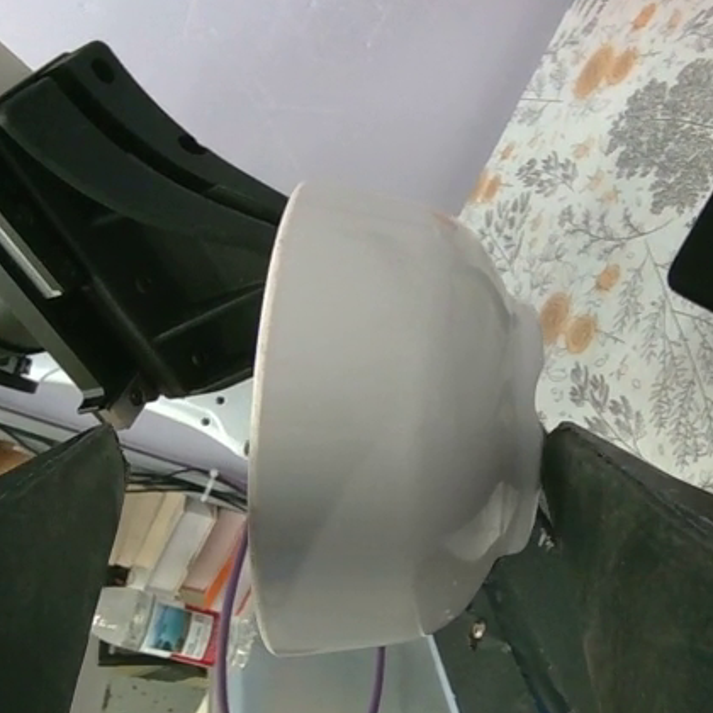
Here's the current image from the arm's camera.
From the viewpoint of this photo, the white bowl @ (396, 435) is 0.123 m away.
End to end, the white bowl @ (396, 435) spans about 0.085 m.
